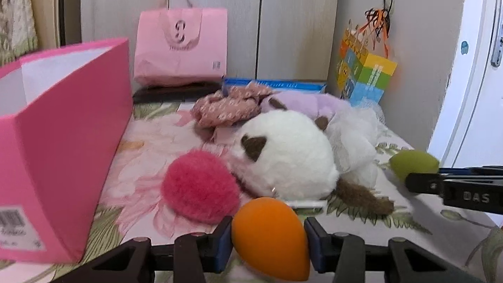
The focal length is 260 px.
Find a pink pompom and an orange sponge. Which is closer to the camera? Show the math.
Pink pompom: at (200, 189), depth ≈ 17.4 cm
Orange sponge: at (268, 233), depth ≈ 12.4 cm
Depths: 12.4 < 17.4
Closer to the camera: orange sponge
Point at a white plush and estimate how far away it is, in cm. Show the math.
Pixel: (294, 167)
Edges: (228, 155), (332, 155)
Span in the image = 332 - 228 = 104 px
Physical span ≈ 8.0 cm
Depth = focal length * physical span / span in the image = 260 * 8.0 / 104 = 20.0 cm
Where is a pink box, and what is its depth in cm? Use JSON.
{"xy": [57, 111], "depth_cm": 11.9}
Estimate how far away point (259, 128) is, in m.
0.19
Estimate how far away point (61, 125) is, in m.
0.13
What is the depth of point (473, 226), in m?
0.20
